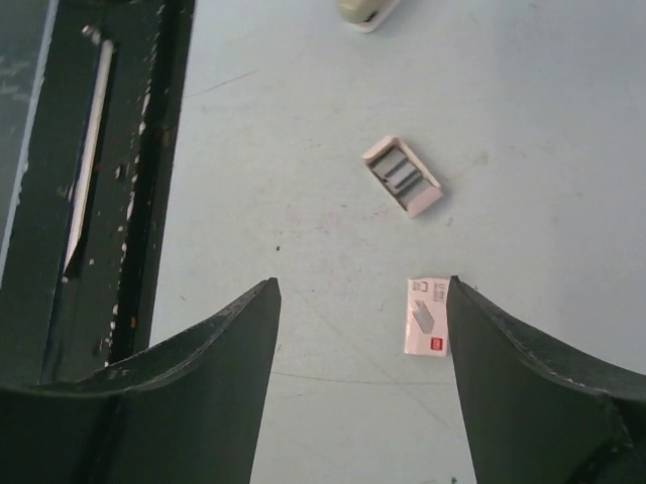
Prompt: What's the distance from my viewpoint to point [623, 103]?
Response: It's 12.1 inches away.

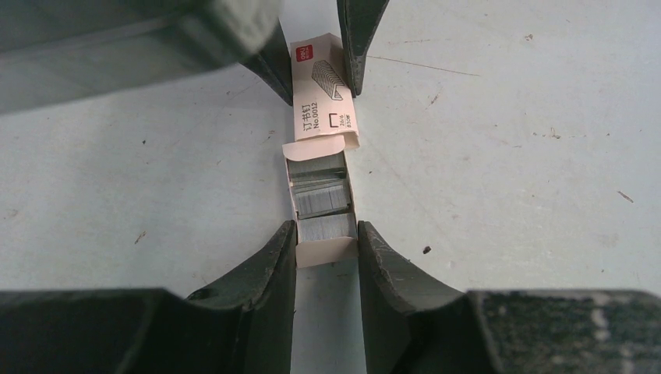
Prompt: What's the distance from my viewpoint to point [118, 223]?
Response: It's 6.7 inches away.

